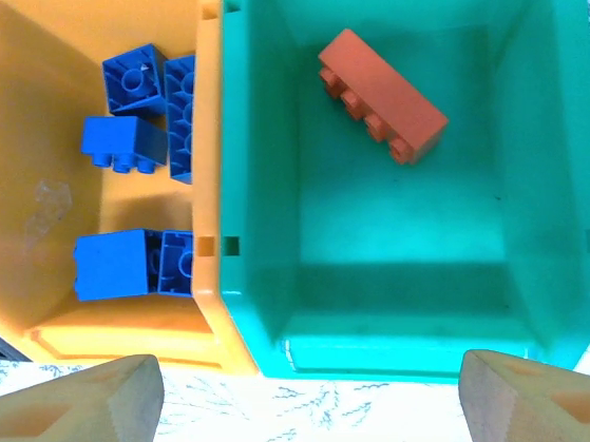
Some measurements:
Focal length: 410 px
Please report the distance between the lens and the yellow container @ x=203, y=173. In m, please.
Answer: around 0.148 metres
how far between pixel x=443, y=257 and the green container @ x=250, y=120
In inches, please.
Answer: around 4.5 inches
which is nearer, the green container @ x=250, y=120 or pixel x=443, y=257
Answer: the green container @ x=250, y=120
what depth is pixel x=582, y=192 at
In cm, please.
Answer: around 11.7 centimetres
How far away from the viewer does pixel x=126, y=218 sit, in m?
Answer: around 0.240 metres
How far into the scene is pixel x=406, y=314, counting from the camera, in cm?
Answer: around 19.5 centimetres
